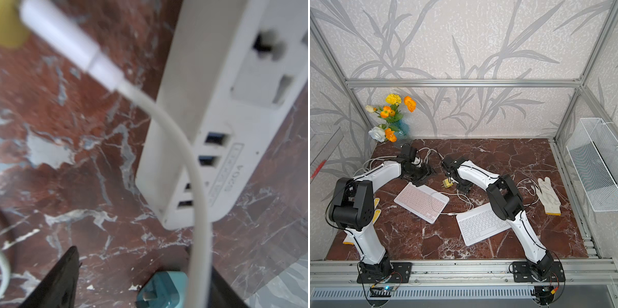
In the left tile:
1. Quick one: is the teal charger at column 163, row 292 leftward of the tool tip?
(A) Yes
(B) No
(B) No
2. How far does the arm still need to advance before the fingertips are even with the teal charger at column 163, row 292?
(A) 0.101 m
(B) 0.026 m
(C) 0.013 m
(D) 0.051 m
(B) 0.026 m
